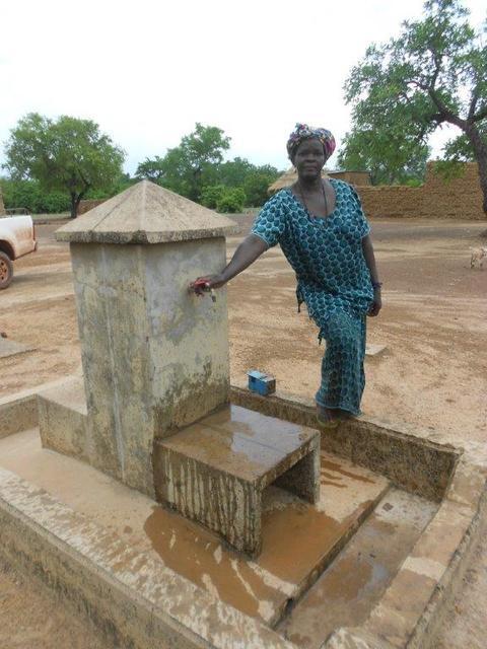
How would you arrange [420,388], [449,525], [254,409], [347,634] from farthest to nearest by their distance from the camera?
[420,388], [254,409], [449,525], [347,634]

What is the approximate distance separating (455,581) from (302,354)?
3.29 m

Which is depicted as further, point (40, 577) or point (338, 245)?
point (338, 245)

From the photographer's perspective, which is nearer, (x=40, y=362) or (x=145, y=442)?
(x=145, y=442)

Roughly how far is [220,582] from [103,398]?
3.23 ft

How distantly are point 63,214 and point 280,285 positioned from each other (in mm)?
32101

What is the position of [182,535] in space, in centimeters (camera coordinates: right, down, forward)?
(-25, 87, 200)

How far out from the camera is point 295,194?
95.3 inches

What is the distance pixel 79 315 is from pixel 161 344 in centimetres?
53

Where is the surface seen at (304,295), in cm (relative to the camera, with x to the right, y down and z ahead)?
(33, -16, 263)

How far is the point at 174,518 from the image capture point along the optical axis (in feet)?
6.88

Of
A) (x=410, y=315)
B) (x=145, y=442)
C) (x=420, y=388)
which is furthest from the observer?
(x=410, y=315)

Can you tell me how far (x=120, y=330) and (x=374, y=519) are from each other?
1.47m

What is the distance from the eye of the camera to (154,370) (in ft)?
6.75

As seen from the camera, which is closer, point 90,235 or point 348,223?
point 90,235

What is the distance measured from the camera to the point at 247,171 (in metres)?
58.9

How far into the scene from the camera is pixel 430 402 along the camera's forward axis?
12.4ft

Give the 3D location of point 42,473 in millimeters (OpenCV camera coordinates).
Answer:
(-1036, 765, 2500)

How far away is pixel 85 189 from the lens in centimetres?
3181

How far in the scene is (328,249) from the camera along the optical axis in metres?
2.45

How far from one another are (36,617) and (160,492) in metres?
0.64

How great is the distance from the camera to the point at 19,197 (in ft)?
138

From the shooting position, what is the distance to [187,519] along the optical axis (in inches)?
81.7
